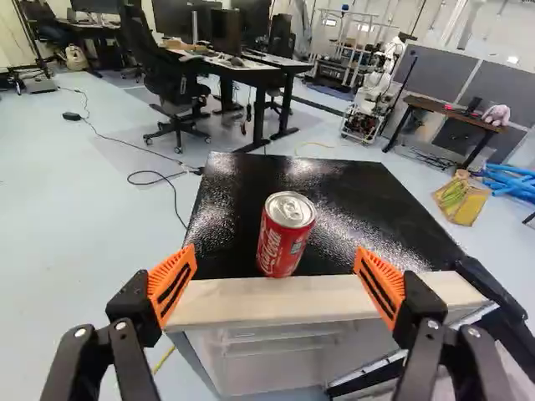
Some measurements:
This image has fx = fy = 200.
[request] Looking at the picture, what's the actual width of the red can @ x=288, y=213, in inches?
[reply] 2.0 inches
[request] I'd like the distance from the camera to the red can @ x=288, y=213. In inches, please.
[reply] 8.0 inches
